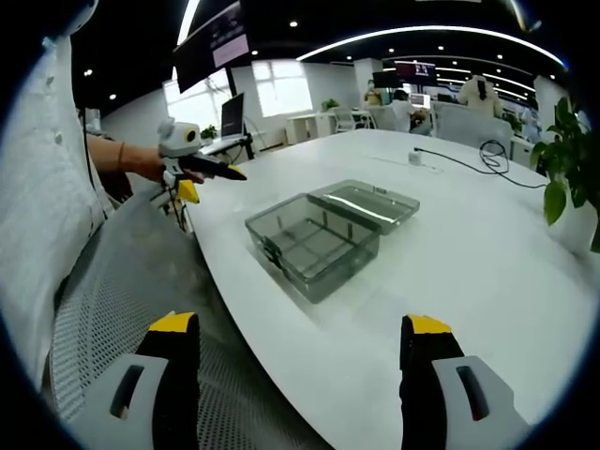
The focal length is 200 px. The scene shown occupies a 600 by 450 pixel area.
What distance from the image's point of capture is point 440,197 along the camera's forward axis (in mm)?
342

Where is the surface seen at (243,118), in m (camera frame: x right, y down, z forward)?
(-0.284, -0.544, 0.840)

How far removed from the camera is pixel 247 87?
158.91 inches

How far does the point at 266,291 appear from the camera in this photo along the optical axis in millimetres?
236

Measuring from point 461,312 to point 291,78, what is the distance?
241.53 inches

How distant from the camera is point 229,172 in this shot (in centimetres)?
38.0

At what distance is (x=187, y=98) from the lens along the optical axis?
3414 mm

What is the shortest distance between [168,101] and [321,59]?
4.527 m

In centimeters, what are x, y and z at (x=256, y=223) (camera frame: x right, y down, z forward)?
(-6.9, -0.8, 30.2)

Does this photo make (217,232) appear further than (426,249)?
Yes

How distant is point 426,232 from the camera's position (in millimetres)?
267

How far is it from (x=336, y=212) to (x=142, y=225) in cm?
30.6

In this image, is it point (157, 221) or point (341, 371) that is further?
point (157, 221)

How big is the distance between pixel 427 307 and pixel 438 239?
125mm

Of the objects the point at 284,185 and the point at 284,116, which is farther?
the point at 284,116

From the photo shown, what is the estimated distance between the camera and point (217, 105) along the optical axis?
3.864 meters

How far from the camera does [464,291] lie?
6.57 inches

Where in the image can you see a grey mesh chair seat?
(142,282)
